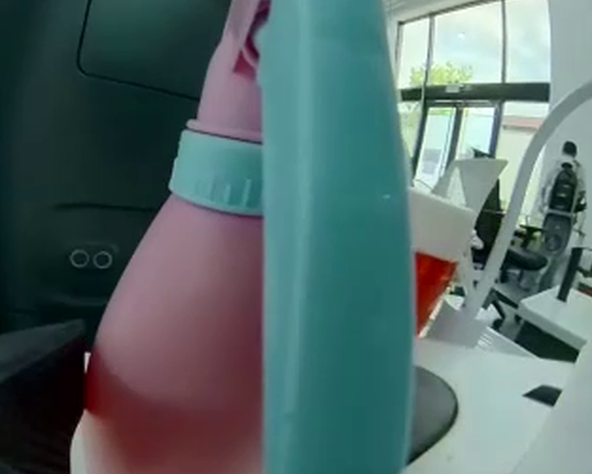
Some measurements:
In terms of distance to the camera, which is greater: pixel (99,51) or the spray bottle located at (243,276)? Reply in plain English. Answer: Between pixel (99,51) and the spray bottle located at (243,276), the one lying at greater depth is pixel (99,51).
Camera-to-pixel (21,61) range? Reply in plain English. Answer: From the viewpoint of this photo, pixel (21,61) is 0.144 metres away.
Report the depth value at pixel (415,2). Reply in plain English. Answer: Pixel (415,2) has a depth from the camera of 5.247 metres.
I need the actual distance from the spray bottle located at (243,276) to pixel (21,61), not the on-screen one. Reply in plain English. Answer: As the crow flies, the spray bottle located at (243,276) to pixel (21,61) is 0.282 metres.
